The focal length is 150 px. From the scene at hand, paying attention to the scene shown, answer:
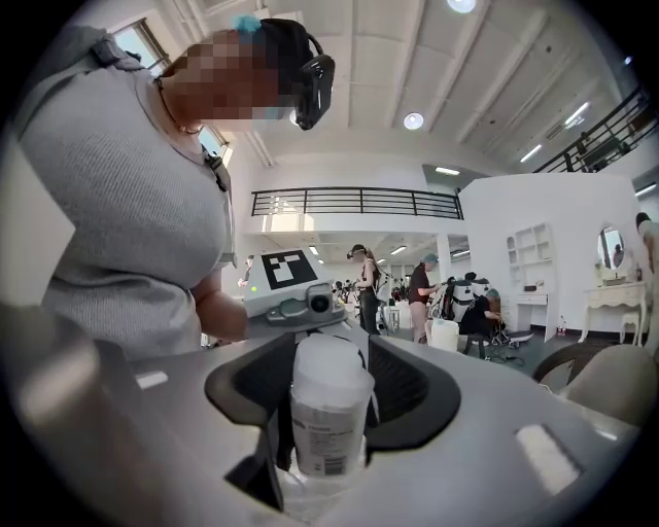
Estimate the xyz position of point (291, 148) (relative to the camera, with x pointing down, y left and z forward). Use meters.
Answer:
(-3.471, 1.324, 4.212)

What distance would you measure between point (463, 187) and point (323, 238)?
589.4cm

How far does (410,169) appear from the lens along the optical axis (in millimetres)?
4143

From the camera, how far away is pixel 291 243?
5489 mm

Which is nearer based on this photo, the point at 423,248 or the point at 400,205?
the point at 400,205

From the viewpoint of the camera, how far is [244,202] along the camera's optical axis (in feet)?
12.112

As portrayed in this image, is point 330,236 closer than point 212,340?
No

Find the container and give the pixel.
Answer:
(327, 422)

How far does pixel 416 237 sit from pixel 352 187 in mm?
2280

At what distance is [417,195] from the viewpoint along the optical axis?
3.974 meters

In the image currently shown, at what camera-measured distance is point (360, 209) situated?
390.4cm

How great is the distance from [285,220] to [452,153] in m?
6.151

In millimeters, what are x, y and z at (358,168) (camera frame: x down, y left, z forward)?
(-2642, -734, 4137)

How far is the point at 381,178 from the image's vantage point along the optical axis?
4078mm

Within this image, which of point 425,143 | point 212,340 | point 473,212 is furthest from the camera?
point 425,143

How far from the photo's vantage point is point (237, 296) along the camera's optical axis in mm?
3303

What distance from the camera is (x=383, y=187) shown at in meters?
3.992

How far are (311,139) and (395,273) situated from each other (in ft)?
22.592
